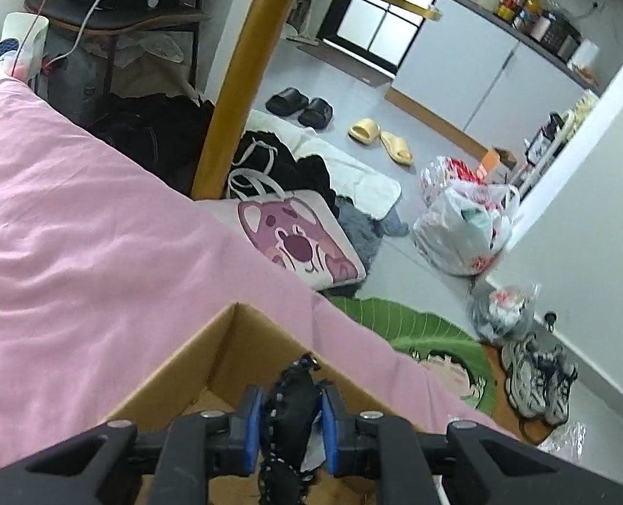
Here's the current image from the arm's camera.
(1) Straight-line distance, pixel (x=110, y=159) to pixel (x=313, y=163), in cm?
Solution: 88 centimetres
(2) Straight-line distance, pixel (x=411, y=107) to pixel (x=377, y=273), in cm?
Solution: 144 centimetres
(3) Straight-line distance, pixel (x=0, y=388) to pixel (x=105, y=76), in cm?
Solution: 93 centimetres
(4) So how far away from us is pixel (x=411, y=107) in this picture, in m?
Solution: 2.26 metres
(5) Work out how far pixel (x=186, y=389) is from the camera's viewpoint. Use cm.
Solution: 24 centimetres
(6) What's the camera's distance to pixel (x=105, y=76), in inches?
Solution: 36 inches
